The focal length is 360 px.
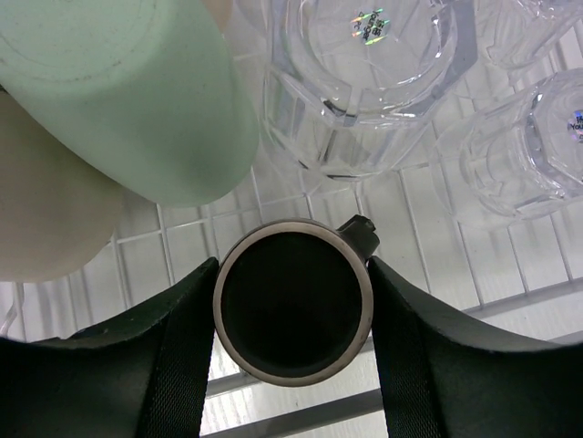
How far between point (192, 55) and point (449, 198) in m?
0.20

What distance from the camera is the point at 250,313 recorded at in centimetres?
11.6

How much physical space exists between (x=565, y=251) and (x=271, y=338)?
0.23m

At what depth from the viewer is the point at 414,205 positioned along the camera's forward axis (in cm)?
23.9

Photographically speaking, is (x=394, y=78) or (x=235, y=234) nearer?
(x=394, y=78)

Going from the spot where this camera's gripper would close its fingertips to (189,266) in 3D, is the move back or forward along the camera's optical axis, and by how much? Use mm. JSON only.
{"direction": "forward", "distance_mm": 82}

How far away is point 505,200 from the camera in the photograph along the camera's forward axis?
0.16 m

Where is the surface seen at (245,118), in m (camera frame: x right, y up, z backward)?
(-0.022, 0.045, -0.156)

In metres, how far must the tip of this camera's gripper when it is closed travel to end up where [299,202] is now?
0.09

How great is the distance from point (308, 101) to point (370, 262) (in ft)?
0.22

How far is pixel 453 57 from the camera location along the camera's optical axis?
109mm

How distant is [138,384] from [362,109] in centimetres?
9.3

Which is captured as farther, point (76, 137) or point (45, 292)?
point (45, 292)

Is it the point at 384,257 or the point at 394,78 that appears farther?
the point at 384,257

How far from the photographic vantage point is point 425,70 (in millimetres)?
110

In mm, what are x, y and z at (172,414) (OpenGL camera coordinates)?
(-31, -49, -89)

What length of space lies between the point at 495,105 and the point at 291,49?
19.8cm

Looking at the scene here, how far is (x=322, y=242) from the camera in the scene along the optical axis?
0.12 metres

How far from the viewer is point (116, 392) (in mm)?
62

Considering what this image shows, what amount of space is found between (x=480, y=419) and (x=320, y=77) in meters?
0.10

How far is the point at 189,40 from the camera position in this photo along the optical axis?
0.10 meters

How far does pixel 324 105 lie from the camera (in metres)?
0.11

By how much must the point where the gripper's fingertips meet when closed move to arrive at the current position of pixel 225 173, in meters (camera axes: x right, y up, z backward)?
(-0.030, 0.040, -0.012)

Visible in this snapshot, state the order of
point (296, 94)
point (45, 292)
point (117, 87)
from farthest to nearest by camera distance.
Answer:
1. point (45, 292)
2. point (296, 94)
3. point (117, 87)

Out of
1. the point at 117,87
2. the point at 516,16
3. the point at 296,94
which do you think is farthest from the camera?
the point at 516,16

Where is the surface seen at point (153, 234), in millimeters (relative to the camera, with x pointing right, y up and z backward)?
(-94, -9, -232)

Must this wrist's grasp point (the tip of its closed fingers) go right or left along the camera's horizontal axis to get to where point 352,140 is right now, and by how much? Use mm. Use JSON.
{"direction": "right", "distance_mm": 21}
